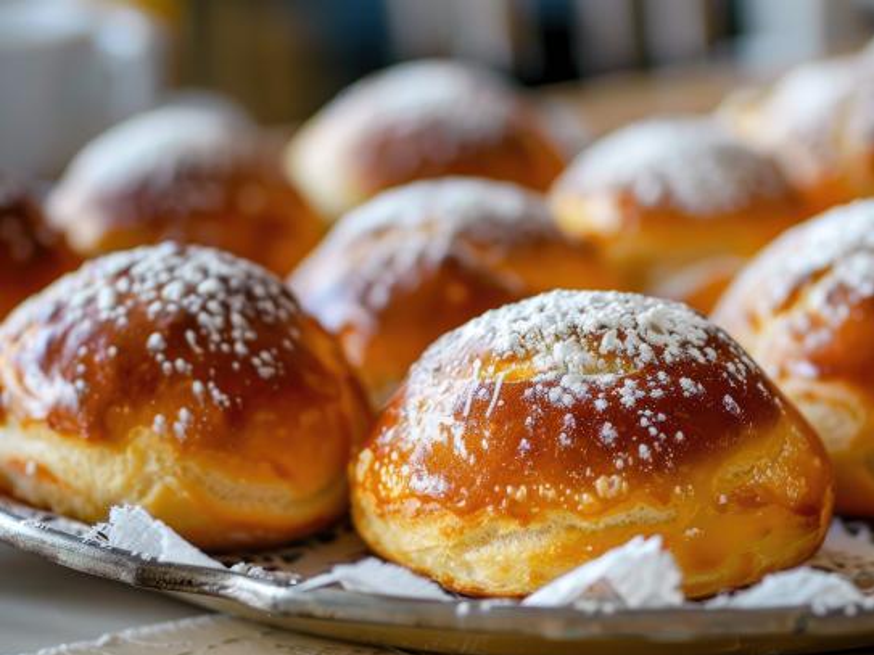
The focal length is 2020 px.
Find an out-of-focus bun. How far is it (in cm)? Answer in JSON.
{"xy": [435, 269], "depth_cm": 45.7}
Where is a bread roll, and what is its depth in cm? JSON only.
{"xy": [589, 449], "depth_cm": 35.6}
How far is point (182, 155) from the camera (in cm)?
55.2
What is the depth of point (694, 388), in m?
0.36
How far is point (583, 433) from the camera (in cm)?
35.8
